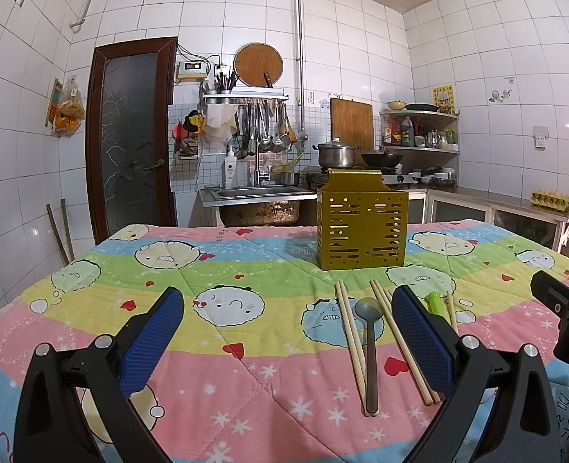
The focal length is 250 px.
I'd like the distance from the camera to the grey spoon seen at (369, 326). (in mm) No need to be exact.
255
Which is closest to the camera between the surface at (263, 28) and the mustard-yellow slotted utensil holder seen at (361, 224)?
mustard-yellow slotted utensil holder seen at (361, 224)
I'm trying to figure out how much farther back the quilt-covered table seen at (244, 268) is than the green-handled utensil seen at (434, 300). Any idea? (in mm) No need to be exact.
139
